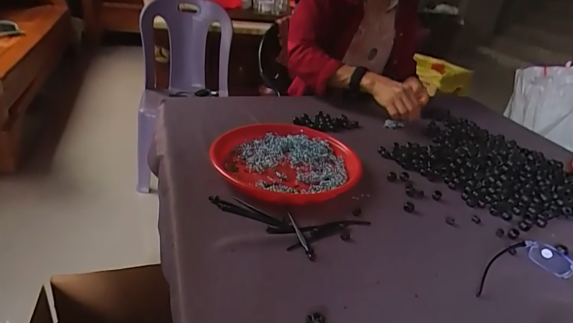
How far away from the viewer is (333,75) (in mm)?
945

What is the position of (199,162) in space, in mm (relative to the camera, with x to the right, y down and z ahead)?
(-144, 1, 631)

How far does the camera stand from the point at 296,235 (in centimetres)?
51.2

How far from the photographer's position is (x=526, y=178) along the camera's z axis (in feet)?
2.20

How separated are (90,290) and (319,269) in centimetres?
49.3

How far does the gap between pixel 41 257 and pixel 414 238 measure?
136.4cm

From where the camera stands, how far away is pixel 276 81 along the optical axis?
1.77m

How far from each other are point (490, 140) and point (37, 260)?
1496 mm

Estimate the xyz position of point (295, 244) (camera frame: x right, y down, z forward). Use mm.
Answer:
(11, 108, 498)

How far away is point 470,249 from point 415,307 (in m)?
0.15

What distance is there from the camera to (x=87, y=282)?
0.71 metres

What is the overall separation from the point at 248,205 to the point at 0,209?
1220 millimetres

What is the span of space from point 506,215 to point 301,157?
0.35m

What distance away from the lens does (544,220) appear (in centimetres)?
61.6

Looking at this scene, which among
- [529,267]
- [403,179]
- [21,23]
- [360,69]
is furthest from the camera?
[21,23]

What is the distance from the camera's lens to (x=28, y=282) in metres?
1.33

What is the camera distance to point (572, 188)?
70.1cm

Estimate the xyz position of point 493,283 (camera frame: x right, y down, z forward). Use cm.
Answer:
(25.6, 15.1, 47.3)

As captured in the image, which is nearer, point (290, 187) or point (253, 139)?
point (290, 187)

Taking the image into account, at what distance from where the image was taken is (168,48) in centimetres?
183.9

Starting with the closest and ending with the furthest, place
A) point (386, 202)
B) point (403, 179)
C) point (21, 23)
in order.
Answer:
point (386, 202)
point (403, 179)
point (21, 23)

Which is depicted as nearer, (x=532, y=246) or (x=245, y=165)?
(x=532, y=246)
